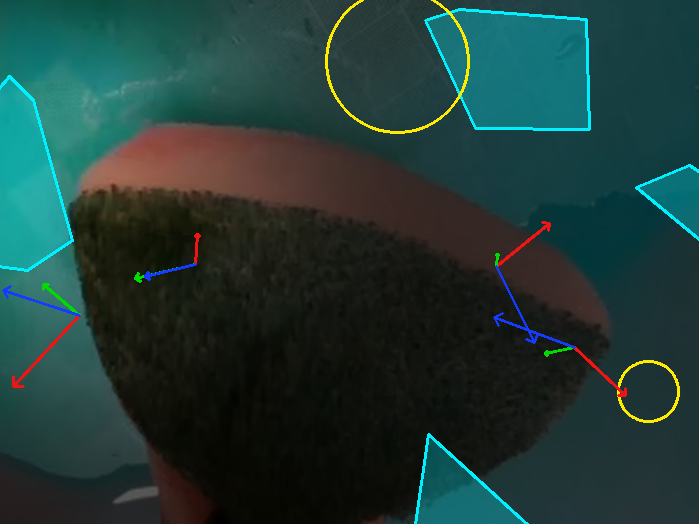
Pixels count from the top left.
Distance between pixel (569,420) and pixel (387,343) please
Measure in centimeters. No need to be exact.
11 cm
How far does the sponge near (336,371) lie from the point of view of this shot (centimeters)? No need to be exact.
8 cm
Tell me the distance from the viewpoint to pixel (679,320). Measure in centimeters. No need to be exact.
16 cm
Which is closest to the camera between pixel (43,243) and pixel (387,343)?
Pixel (387,343)
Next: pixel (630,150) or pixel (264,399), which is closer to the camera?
Pixel (264,399)
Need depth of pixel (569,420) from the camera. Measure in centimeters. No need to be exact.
17 cm
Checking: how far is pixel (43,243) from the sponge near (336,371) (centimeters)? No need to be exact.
8 cm
